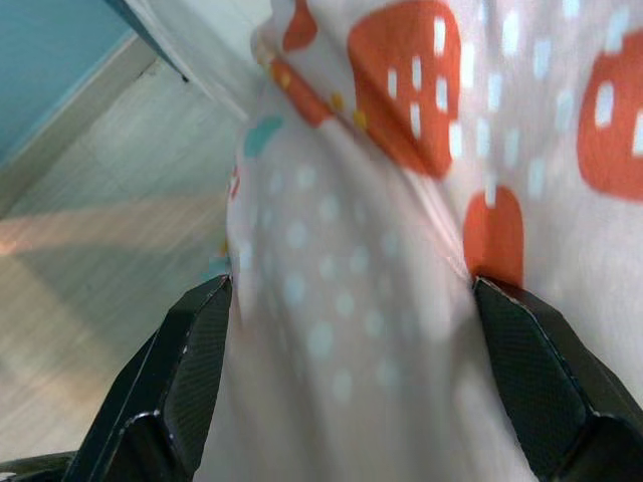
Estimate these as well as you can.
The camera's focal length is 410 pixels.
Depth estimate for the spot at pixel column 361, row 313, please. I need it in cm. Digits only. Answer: 10.7
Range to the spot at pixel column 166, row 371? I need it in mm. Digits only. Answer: 73
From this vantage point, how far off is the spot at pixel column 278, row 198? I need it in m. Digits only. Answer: 0.131
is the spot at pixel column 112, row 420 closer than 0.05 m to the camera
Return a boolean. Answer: false
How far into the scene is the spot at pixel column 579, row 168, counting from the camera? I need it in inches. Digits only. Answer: 3.5
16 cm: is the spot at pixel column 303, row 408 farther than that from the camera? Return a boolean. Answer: false
